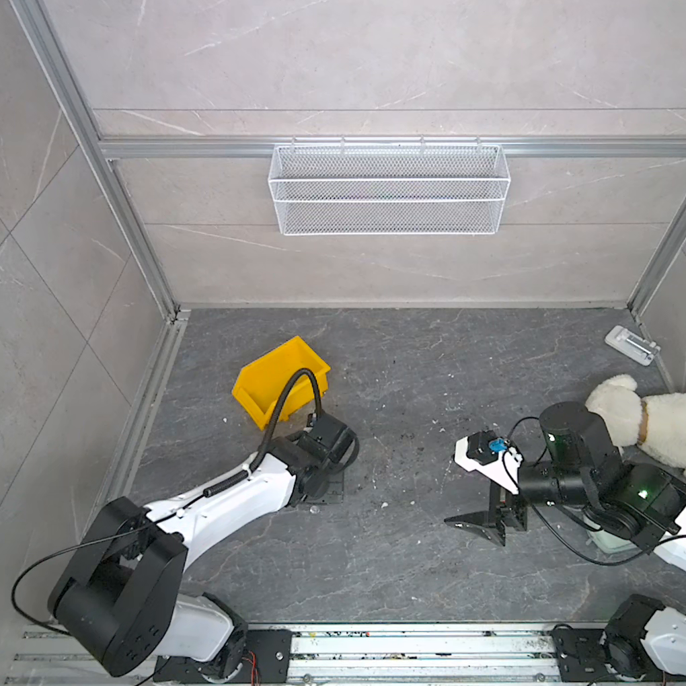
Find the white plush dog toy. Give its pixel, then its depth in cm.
(676, 429), 91.3 cm
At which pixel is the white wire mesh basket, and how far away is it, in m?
(344, 194), 1.029 m
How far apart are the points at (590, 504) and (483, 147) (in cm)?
66.9
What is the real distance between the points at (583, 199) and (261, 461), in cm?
86.2
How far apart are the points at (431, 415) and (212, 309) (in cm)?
62.0
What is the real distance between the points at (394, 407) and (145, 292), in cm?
67.0
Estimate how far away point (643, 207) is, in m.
1.06
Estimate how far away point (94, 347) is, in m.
0.95
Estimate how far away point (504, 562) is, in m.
0.84
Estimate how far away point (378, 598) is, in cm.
80.8
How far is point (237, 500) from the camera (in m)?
0.53
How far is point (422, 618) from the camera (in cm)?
79.0
